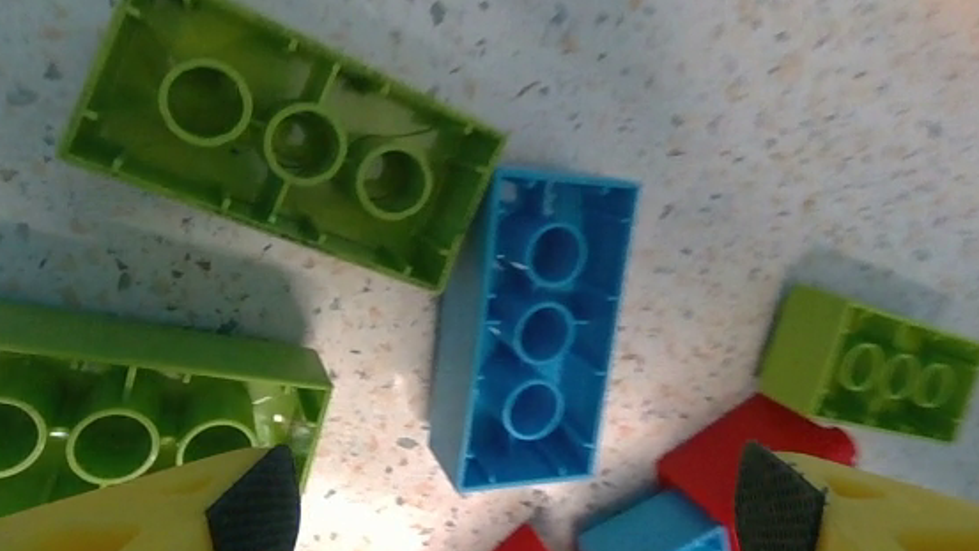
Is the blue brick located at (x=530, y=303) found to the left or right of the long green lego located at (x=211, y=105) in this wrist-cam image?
right
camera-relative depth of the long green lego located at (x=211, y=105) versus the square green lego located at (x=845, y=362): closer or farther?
closer
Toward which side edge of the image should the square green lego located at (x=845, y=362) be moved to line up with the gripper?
left
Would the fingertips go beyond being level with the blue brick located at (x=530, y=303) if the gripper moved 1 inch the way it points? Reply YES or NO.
NO
